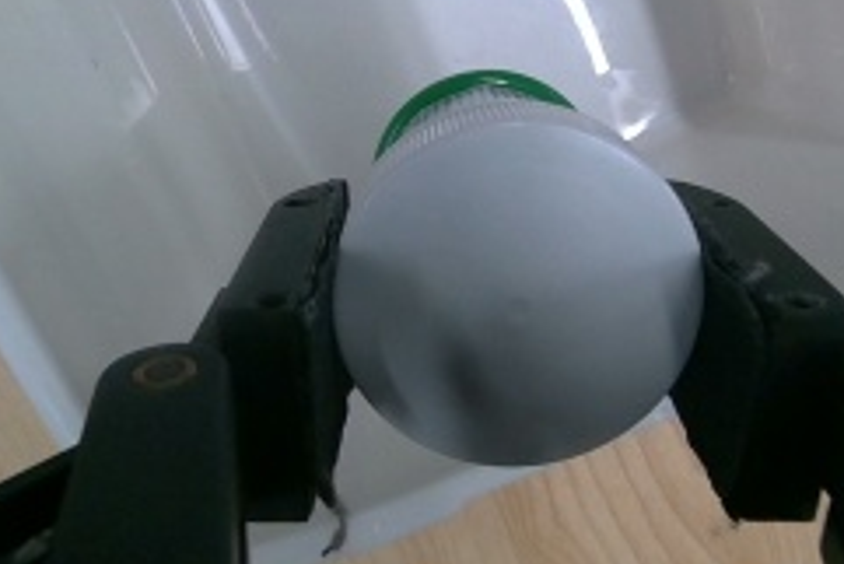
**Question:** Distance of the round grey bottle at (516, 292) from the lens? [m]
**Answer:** 0.083 metres

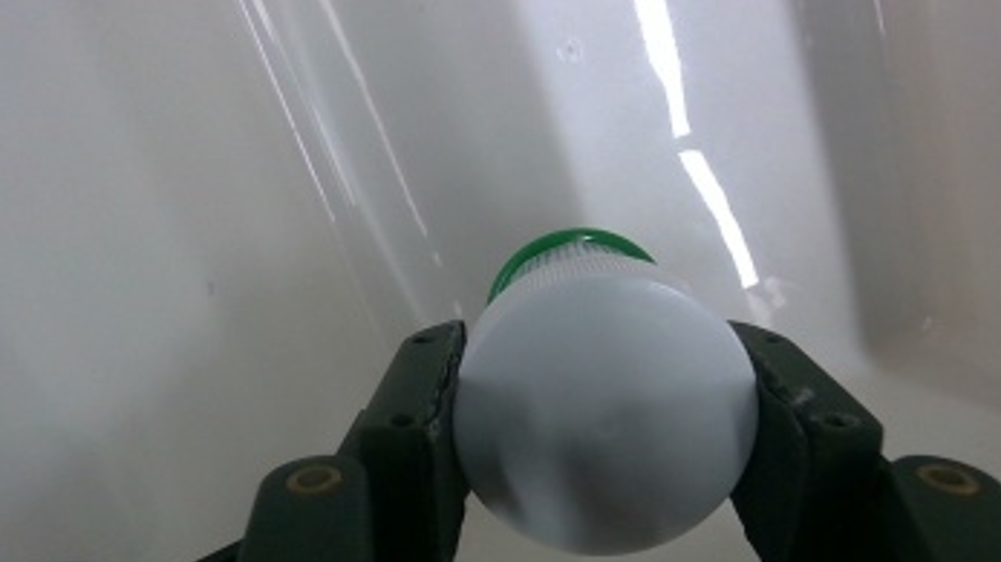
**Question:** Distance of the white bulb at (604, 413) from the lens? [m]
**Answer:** 0.083 metres

